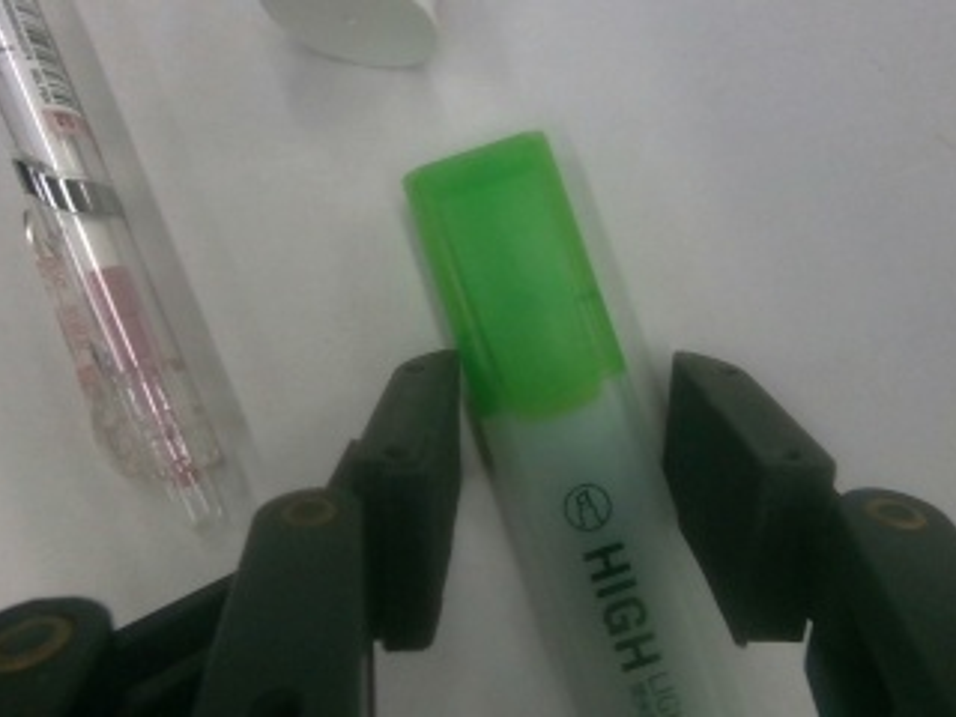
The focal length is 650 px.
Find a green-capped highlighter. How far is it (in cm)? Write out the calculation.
Location: (625, 604)
Endpoints: (494, 469), (638, 418)
Size in pixels = sqrt((638 - 494)^2 + (469 - 418)^2) = 153 px
Real size ≈ 2.4 cm
Distance from the camera = focal length * real size / size in pixels = 650 * 2.4 / 153 = 10.2 cm
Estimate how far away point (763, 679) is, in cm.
10.6
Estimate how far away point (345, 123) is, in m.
0.108
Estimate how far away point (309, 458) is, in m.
0.108
